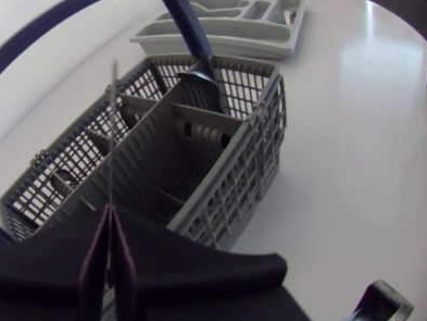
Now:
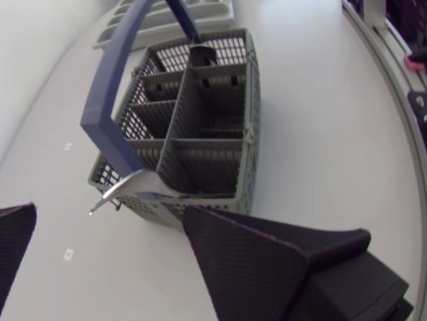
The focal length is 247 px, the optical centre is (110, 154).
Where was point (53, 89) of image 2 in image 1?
[84, 73]
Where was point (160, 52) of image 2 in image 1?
[161, 68]
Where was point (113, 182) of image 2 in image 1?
[32, 210]
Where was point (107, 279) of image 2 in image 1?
hidden
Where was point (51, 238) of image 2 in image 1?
hidden
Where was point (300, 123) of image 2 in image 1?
[311, 230]
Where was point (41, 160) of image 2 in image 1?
[36, 145]
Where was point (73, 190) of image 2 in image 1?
hidden
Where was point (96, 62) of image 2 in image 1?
[132, 57]
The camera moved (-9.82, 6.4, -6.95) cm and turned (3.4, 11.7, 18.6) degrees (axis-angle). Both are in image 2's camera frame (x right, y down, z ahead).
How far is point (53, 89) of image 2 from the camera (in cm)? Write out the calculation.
In image 1: (84, 73)
Lens distortion: small
Without the rotation = (84, 73) rotated by (-3.4, -11.7, -18.6) degrees = (9, 106)
Shift in x = 9 - 53 = -44 px
Pixels from centre = 9 - 110 = -101 px
Depth = (focal length · move right - pixels from centre · move ahead) / shift = (247 · (-9.82) - (-101) · (-6.95)) / (-44) = (-2425.54 - 701.95) / (-44) = -3127.49 / (-44) = 71.1 cm
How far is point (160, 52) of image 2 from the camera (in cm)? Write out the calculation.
In image 1: (161, 68)
Lens distortion: too large to triangulate
Depth ≈ 33.1 cm
